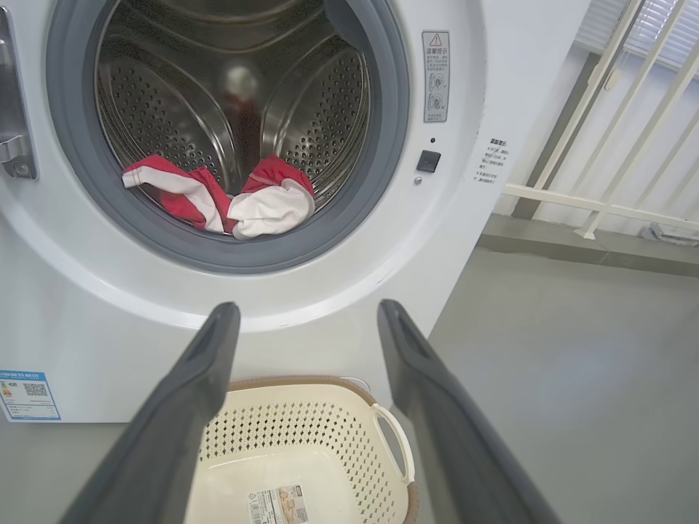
Prompt: Camera distance of pixel 320,330?
A: 0.474 m
B: 0.818 m
Response: A

Prompt: Which is closer to where the photo was taken from, pixel 56,124 or pixel 629,163?
A: pixel 629,163
B: pixel 56,124
Response: B

Prompt: What's the distance to pixel 46,410 from the camera position?
A: 0.453 m
B: 0.050 m
C: 0.217 m
D: 0.104 m
Response: A

Prompt: Find the distance between pixel 577,252 and the camera.
A: 1.414 m
B: 2.276 m
C: 0.878 m
Response: A

